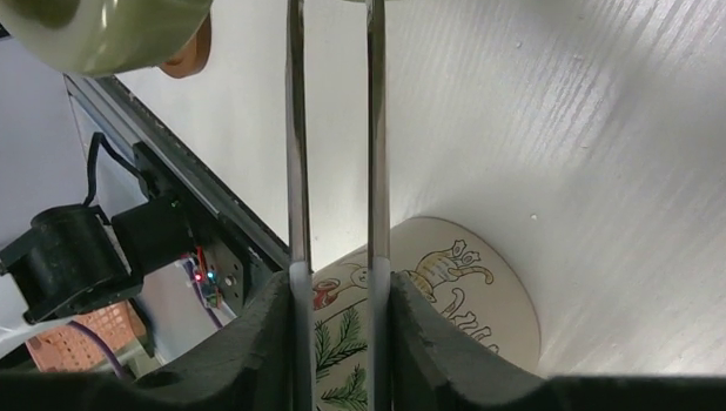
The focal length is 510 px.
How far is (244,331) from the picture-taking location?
9.5 centimetres

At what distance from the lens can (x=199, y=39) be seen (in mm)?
333

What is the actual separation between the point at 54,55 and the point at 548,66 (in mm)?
149

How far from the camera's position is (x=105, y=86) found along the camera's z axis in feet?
1.781

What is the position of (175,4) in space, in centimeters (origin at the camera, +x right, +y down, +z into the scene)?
(-3.0, -3.2, 8.2)

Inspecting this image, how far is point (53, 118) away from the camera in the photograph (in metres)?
0.664

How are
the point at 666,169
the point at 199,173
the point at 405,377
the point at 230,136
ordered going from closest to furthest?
the point at 405,377 → the point at 666,169 → the point at 230,136 → the point at 199,173

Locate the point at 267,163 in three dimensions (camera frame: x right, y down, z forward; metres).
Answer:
(-0.066, -0.028, 0.349)

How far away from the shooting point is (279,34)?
0.283 m

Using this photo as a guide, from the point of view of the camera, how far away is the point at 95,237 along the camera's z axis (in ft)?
1.348

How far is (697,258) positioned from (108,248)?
1.331ft

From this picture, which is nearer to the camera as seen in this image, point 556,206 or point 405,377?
point 405,377

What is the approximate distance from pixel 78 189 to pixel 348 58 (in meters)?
0.657

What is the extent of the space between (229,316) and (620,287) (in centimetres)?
40.1

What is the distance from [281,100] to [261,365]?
0.241 metres

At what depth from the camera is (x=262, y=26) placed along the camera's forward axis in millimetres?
290

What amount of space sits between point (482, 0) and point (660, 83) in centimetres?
6.8

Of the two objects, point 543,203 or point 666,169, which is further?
point 543,203

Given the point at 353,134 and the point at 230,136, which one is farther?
the point at 230,136

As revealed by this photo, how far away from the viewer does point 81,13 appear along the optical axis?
0.292 feet

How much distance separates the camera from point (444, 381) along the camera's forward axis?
0.071 metres

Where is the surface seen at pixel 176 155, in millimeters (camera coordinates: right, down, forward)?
(-172, -46, 465)

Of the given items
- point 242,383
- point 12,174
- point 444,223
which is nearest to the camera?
point 242,383
